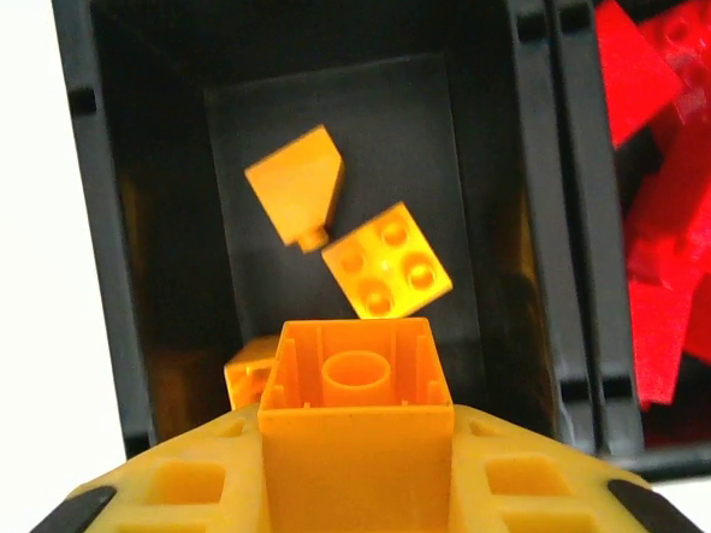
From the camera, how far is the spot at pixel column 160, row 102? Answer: 5.9 inches
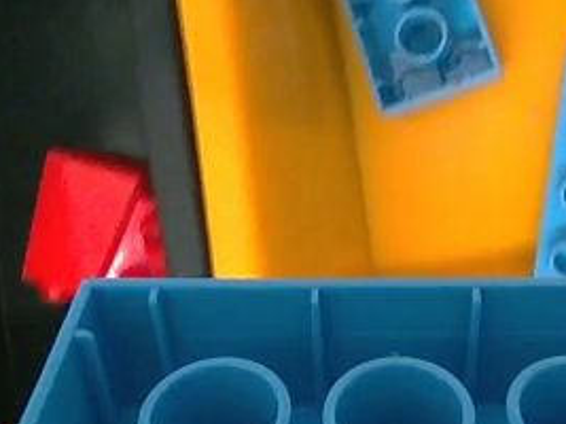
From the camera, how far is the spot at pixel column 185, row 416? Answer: 3.3 inches
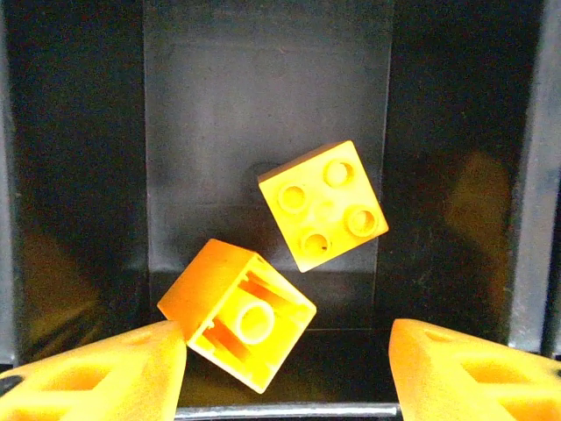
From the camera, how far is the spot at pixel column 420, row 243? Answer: 4.7 inches
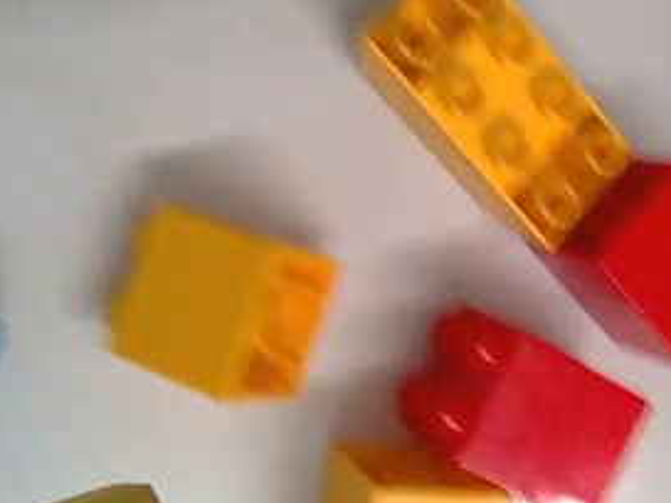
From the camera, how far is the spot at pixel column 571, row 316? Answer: 9.5 inches
